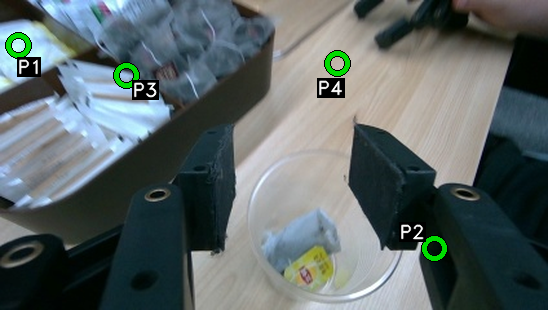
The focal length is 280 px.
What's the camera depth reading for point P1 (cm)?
26.4
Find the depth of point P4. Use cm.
33.7
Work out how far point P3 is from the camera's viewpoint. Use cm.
22.5
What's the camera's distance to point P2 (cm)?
7.3
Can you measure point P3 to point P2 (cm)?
23.9
